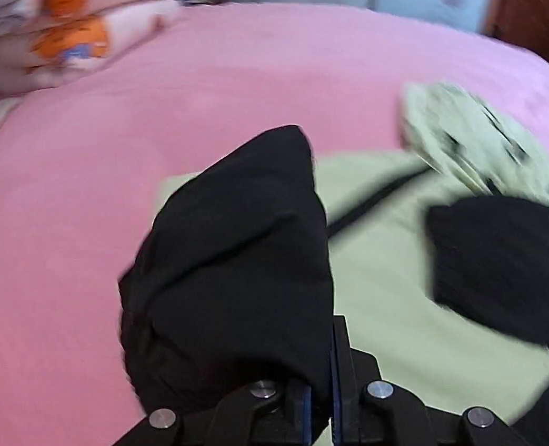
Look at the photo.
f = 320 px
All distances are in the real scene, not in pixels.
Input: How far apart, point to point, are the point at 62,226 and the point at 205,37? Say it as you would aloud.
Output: twenty-nine inches
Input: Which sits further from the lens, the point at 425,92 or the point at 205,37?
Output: the point at 205,37
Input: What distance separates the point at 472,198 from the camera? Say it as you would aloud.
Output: twelve inches
